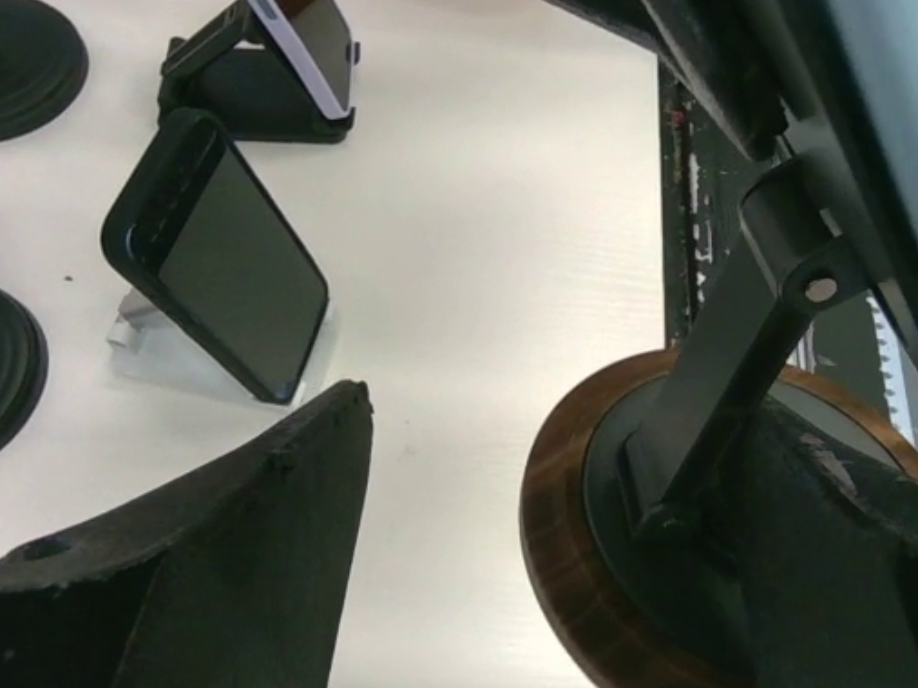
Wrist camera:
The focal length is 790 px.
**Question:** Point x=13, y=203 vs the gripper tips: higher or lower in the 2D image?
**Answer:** higher

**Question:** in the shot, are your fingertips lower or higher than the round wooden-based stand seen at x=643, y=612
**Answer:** higher

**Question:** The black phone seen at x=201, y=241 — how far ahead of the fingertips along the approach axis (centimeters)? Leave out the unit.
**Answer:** 14.1

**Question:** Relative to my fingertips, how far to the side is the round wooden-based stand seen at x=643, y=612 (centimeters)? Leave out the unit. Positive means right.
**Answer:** +1.6

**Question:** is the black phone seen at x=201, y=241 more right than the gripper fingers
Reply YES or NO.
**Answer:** NO

